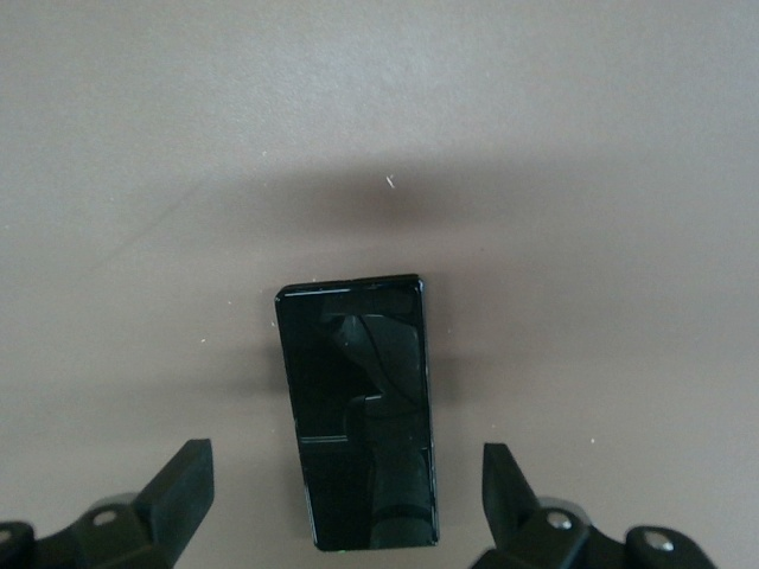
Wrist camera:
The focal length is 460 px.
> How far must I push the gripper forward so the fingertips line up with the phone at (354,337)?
6.2 cm.
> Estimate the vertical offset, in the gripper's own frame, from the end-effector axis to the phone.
Up by 2.8 cm.
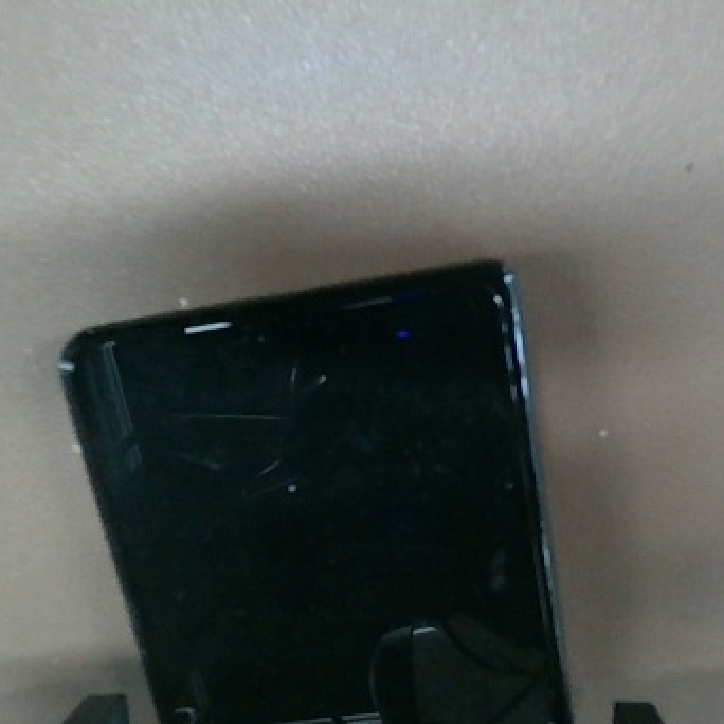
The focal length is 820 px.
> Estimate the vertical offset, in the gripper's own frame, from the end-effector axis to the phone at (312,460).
Up by 5.8 cm.
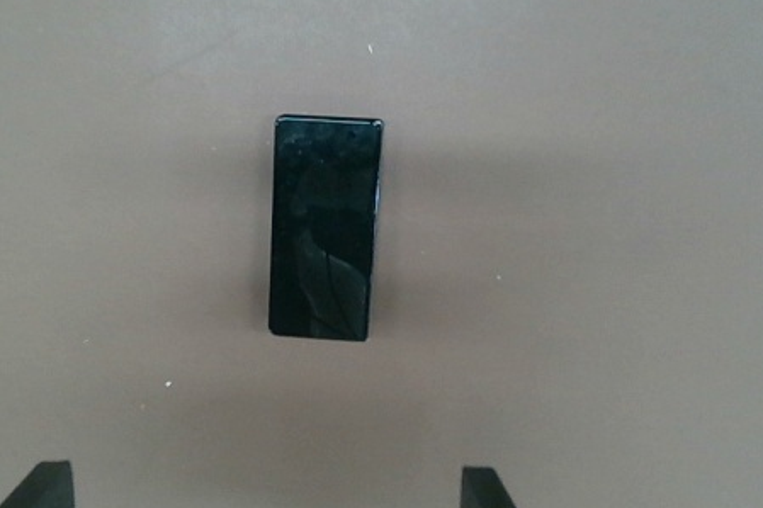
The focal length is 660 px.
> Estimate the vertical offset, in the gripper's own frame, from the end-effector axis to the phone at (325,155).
Up by 8.5 cm.
